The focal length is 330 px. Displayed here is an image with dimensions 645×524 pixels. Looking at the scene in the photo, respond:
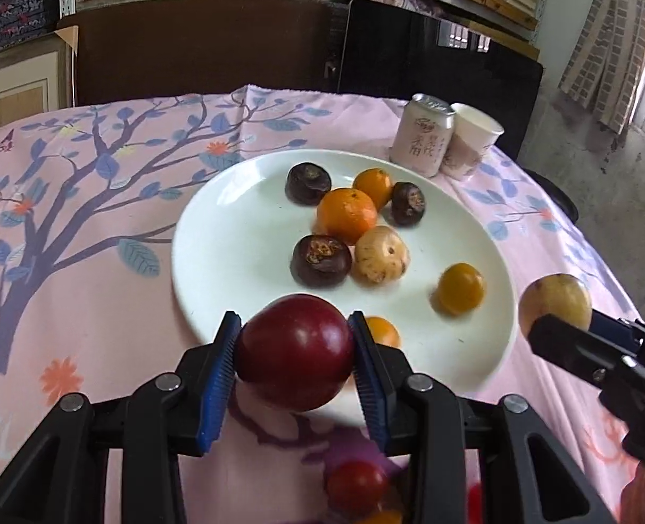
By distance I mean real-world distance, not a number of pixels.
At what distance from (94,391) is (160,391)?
0.419 ft

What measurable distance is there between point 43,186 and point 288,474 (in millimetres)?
347

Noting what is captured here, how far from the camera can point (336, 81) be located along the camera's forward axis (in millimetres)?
1023

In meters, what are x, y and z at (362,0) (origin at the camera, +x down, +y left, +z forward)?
(-0.794, -0.144, 0.763)

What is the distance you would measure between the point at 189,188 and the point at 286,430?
23.1 centimetres

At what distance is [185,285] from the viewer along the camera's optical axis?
177 millimetres

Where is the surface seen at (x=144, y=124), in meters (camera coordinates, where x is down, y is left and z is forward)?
(-0.175, 0.227, 0.349)

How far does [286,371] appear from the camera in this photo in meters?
0.093

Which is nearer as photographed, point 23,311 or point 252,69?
point 23,311

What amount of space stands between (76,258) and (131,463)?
0.222 meters

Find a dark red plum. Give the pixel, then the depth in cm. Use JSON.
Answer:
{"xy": [294, 358], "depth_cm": 9.3}

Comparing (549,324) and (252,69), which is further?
(252,69)

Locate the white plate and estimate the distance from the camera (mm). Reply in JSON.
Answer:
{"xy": [233, 230], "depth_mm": 248}

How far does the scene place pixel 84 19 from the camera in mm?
589

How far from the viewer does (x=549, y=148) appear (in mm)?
1240

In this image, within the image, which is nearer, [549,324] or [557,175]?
[549,324]

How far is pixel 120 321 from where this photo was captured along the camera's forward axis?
0.183 meters

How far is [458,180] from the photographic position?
39.8cm

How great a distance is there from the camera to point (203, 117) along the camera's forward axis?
377 mm

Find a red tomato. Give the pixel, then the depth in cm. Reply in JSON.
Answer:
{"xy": [355, 485], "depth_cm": 13.2}
